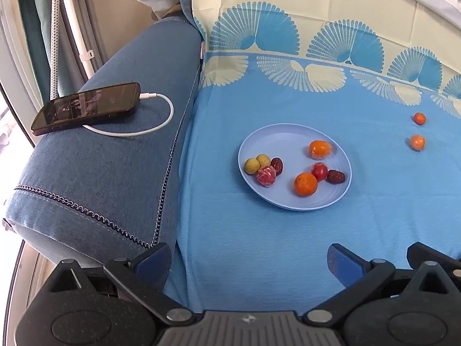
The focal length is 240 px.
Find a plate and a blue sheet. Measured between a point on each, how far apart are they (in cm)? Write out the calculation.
Plate: at (286, 141), depth ~ 45.2 cm
Blue sheet: at (253, 254), depth ~ 32.3 cm
Difference in the image plane ~ 19.3 cm
Depth difference = 45.2 - 32.3 = 12.9 cm
Straight-line distance = sqrt(difference in the image plane**2 + depth difference**2) = sqrt(19.3**2 + 12.9**2) = 23.2 cm
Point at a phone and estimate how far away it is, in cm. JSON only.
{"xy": [102, 105], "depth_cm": 25.0}
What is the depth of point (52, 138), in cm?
22.0
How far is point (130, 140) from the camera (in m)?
0.262
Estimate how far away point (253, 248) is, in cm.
32.8
